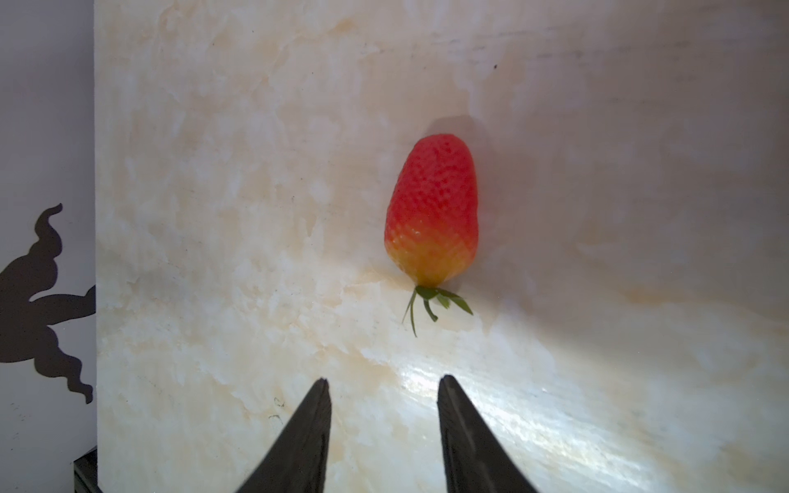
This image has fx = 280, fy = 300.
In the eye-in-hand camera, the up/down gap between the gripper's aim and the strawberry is 4 centimetres up.
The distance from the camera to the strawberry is 11 centimetres.
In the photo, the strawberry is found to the right of the gripper.
